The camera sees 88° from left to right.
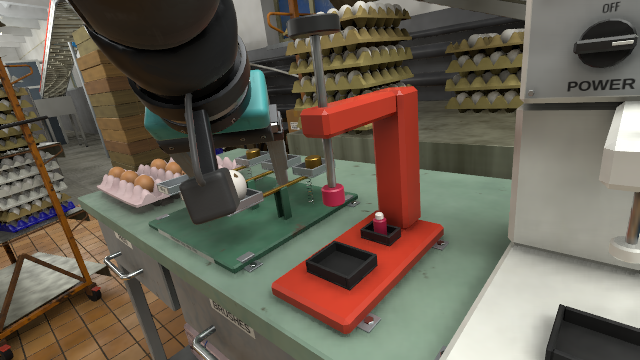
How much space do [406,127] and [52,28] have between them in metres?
6.864

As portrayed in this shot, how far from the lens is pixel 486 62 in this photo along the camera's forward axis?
1008 mm

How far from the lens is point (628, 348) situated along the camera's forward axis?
248mm

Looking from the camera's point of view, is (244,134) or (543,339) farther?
(543,339)

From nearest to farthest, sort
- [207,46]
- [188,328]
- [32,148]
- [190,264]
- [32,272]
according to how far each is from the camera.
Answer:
1. [207,46]
2. [190,264]
3. [188,328]
4. [32,148]
5. [32,272]

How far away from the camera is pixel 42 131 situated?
4275 millimetres

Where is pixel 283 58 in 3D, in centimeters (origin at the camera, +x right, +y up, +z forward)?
(-42.1, 140.0, 381.2)

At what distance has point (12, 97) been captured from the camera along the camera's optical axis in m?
1.548

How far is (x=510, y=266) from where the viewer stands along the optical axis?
36.1 centimetres

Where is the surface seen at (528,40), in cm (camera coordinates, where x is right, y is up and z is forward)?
(19.6, 13.1, 31.1)

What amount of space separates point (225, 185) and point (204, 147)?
0.089 ft

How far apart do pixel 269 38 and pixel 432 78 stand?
2.257 m

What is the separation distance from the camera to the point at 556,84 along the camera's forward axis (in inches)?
12.10

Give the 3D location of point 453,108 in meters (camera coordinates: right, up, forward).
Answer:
(0.450, 0.241, 1.116)

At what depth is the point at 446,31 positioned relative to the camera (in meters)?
2.565

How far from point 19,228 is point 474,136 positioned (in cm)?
204.6

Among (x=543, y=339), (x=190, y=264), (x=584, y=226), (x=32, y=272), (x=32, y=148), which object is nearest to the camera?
(x=543, y=339)

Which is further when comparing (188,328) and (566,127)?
(188,328)

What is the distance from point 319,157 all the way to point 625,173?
1.546 feet

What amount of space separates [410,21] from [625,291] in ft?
9.684

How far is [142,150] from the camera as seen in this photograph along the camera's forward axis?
3387mm

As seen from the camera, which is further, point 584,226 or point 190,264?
point 190,264

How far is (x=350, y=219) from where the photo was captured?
1.918 feet
